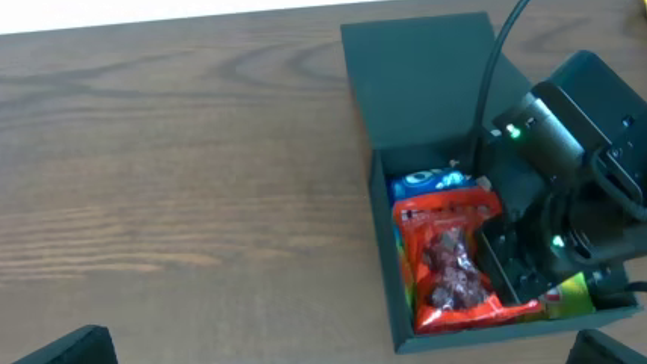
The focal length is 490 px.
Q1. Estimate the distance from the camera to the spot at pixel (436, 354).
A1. The camera is 0.458 m from the spot at pixel (436, 354).

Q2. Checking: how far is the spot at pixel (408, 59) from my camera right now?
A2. The spot at pixel (408, 59) sits about 0.620 m away.

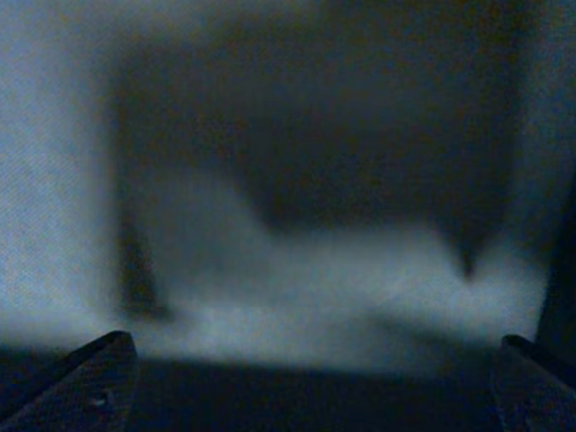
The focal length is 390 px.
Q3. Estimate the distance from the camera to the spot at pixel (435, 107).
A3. The camera is 0.103 m from the spot at pixel (435, 107).

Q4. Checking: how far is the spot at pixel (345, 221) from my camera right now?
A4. The spot at pixel (345, 221) sits about 0.109 m away.

